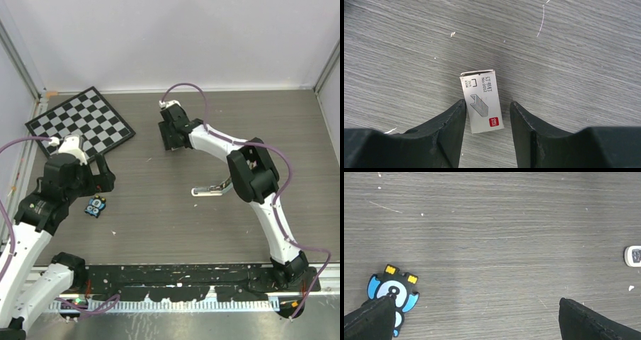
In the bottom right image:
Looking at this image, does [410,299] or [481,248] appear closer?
[410,299]

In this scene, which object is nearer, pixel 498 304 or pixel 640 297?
pixel 498 304

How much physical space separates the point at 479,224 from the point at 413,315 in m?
0.134

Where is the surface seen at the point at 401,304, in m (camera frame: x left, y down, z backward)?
(0.097, 0.052, -0.295)

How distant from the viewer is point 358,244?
1.001 ft

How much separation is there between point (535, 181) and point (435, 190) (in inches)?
5.22

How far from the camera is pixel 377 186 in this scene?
0.318 metres

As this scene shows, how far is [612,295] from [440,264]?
24.4 cm

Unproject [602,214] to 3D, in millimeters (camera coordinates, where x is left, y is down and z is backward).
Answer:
(-154, -58, -407)

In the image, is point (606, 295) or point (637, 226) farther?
point (637, 226)

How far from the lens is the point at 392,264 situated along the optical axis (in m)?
0.314

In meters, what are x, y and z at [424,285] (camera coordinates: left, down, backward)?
(0.078, 0.035, -0.323)

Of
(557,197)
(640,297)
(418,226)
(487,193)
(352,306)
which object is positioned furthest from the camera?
(640,297)

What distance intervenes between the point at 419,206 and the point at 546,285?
0.187 meters

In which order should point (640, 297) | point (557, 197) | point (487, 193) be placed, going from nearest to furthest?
1. point (487, 193)
2. point (557, 197)
3. point (640, 297)

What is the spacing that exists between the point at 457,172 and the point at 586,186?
0.601 ft

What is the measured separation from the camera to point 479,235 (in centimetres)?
34.9

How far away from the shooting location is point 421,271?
323 millimetres

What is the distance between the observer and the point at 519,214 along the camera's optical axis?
1.207 feet

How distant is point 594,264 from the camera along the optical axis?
39.5 centimetres

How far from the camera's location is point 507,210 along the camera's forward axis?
1.192 feet

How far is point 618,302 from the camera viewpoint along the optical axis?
1.316 ft

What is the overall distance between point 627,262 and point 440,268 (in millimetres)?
263
